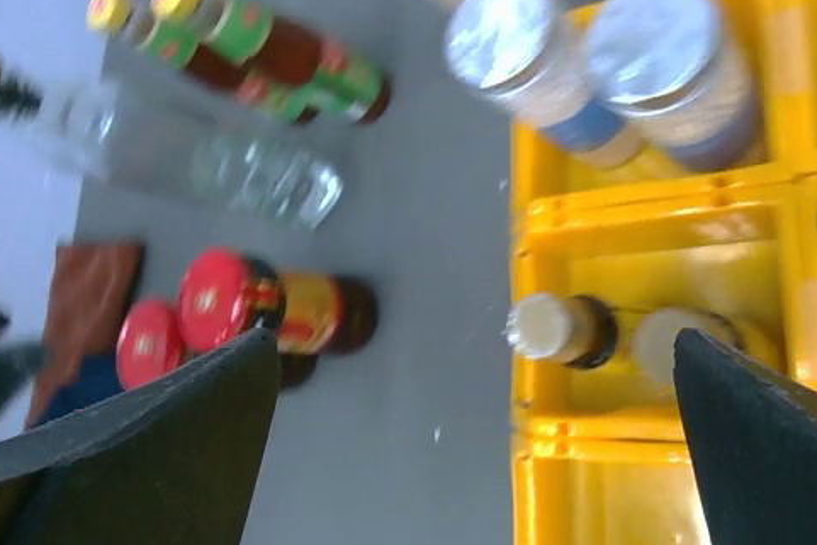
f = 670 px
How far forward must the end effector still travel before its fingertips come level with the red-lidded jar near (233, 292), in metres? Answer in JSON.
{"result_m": 0.165}

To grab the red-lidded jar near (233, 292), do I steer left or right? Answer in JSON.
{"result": "left"}

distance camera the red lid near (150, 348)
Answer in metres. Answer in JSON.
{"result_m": 0.443}

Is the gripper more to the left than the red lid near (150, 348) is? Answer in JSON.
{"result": false}

